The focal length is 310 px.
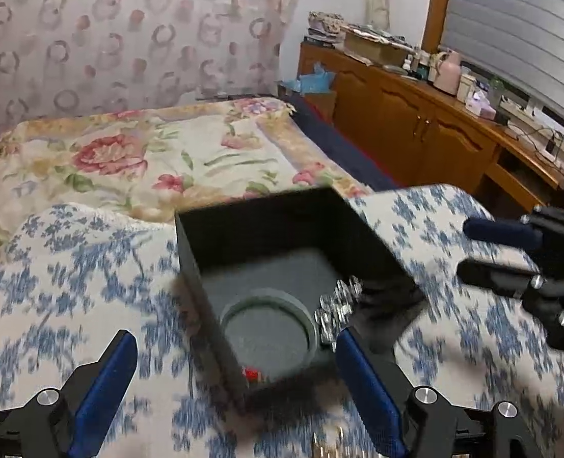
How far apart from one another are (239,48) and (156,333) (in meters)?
2.035

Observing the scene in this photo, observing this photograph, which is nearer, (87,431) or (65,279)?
(87,431)

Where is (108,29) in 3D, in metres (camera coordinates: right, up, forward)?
(-0.933, 1.177, 1.326)

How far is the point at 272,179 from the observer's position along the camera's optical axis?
87.4 centimetres

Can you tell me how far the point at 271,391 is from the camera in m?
0.143

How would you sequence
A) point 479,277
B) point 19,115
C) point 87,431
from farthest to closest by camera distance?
point 19,115
point 479,277
point 87,431

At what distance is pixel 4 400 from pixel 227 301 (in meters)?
0.182

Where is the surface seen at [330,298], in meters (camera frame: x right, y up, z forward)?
(0.038, -0.053, 0.237)

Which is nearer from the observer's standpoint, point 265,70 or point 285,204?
point 285,204

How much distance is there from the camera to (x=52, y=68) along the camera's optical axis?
127.3 cm

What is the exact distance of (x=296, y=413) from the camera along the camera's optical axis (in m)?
0.168

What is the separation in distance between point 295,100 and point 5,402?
154.5 cm

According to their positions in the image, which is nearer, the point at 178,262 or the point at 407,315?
the point at 407,315

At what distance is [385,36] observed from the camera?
1482 millimetres

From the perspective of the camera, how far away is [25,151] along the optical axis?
78.9 cm

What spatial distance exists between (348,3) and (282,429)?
2.524 meters

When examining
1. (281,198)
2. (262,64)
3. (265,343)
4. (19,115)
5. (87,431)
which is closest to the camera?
(87,431)

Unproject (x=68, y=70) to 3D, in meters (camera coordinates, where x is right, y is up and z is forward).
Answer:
(-1.187, 0.962, 1.338)

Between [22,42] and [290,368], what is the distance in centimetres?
203.1

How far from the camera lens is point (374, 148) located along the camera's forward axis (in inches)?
66.00

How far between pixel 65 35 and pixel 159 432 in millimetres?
1966

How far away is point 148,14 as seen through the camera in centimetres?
138.8

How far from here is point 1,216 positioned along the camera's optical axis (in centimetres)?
54.7
